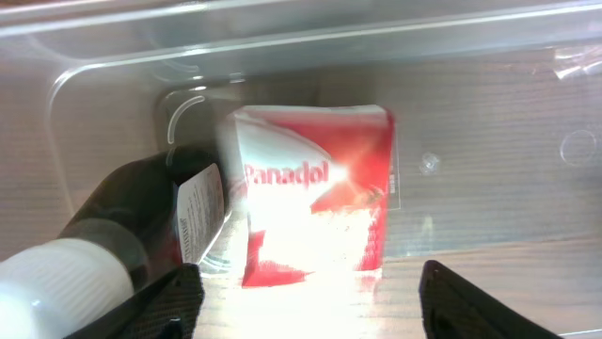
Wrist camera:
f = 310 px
- For the white cap at (x=66, y=288), the stationary target, which direction must the red Panadol box at (x=315, y=188) be moved horizontally in the image?
- Left.
- If the red Panadol box at (x=315, y=188) were pushed to the white cap at (x=66, y=288), would it move closer to the viewer or farther from the viewer?
- Closer.
- Toward the white cap at (x=66, y=288) in the image: is the red Panadol box at (x=315, y=188) moved up or down?
- Down.
